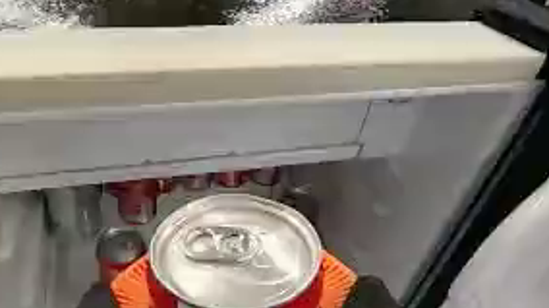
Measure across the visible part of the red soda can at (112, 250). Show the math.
Actual size: about 5.5 cm
Opposite edges: (99, 262), (138, 230)
Size in the image = sqrt((138 - 99)^2 + (262 - 230)^2) = 50 px
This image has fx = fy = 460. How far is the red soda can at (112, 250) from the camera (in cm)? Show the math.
Depth = focal length * actual size / size in the image = 460 * 5.5 / 50 = 50.6 cm
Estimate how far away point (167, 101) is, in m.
0.258
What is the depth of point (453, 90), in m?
0.304
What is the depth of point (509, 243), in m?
0.307
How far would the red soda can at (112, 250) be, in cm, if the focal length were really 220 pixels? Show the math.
Depth = focal length * actual size / size in the image = 220 * 5.5 / 50 = 24.2 cm
